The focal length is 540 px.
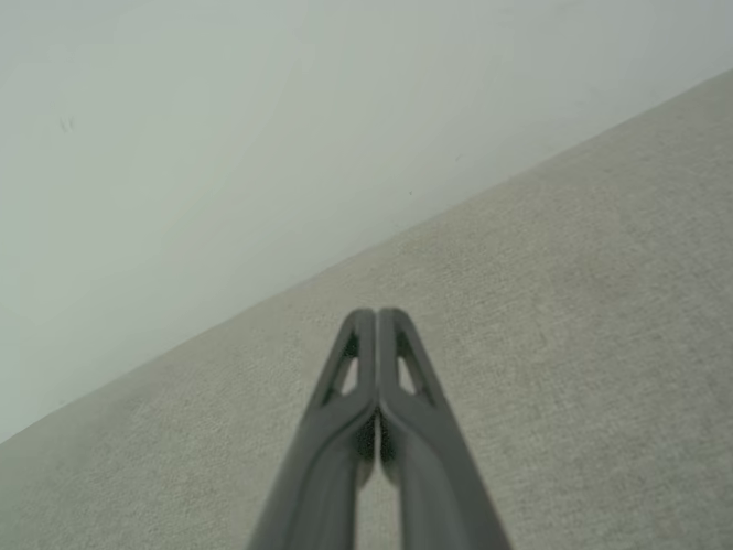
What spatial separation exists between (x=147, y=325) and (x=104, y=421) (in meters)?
0.318

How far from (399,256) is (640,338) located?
230 mm

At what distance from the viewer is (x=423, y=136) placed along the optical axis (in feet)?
2.071

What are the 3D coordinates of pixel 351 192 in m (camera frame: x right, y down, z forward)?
(-0.020, -0.103, 0.671)

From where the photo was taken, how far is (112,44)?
607 millimetres

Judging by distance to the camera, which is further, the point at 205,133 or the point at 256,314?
the point at 205,133

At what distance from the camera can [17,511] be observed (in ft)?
1.453

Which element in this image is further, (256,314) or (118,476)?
(256,314)

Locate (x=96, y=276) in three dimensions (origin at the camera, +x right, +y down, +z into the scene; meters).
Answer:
(-0.384, 0.001, 0.762)

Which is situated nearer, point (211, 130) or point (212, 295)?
point (211, 130)

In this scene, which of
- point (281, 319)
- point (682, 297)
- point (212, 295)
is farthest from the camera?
point (212, 295)

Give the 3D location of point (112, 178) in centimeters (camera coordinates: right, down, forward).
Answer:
(-32.3, -12.4, 68.6)

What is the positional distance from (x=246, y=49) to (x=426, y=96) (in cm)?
20.5

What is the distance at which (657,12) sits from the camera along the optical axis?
55.3cm

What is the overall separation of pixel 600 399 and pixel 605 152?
243 mm

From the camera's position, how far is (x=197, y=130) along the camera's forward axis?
2.125ft

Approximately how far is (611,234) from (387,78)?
0.372 meters

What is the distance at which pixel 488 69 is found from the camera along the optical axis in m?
0.592

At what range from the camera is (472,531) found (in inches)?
2.28

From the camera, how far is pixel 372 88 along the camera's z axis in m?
0.610

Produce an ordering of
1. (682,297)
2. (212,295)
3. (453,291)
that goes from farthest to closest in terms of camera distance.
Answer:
(212,295)
(453,291)
(682,297)

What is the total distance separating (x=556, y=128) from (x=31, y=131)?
0.633 meters

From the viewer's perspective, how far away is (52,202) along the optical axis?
2.326ft
